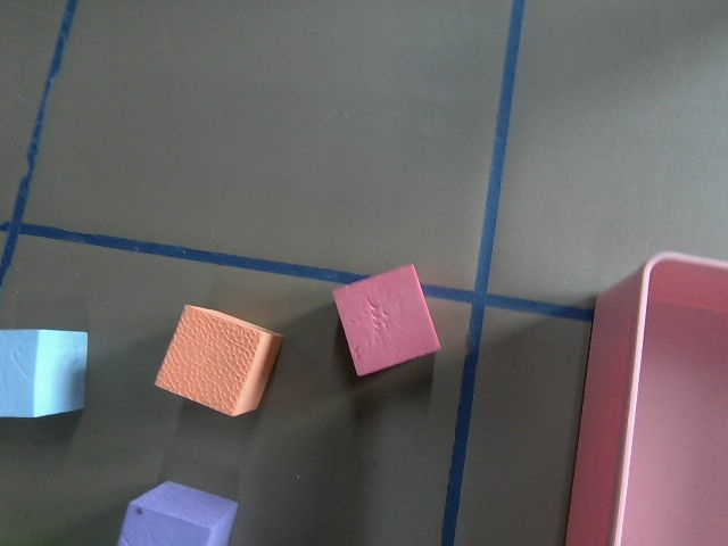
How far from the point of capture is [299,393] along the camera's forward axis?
397 mm

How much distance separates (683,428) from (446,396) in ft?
0.55

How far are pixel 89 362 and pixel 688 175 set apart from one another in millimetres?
484

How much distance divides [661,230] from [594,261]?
5.5 cm

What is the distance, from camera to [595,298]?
0.39 meters

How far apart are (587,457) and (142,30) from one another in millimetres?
476

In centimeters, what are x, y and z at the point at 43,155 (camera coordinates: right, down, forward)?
(-26.8, -9.7, 43.7)

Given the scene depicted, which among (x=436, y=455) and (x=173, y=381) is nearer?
(x=173, y=381)

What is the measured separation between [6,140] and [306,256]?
278 millimetres

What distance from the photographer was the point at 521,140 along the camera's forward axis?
16.05 inches

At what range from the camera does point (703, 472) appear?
366mm

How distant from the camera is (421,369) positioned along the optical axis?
393 millimetres

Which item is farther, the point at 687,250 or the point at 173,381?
the point at 687,250

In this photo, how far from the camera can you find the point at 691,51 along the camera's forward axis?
1.329 feet

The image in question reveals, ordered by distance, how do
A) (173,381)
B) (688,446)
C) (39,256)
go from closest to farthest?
(173,381) → (688,446) → (39,256)

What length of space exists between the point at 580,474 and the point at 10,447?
42.6 centimetres

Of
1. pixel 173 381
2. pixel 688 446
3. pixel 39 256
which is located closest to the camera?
pixel 173 381

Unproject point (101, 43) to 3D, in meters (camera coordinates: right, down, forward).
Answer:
(-0.223, -0.193, 0.444)

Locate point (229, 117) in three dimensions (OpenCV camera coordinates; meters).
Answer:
(-0.110, -0.125, 0.428)

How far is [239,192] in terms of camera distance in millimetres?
420

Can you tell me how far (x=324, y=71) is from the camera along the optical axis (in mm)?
426

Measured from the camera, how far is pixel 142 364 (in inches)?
16.13
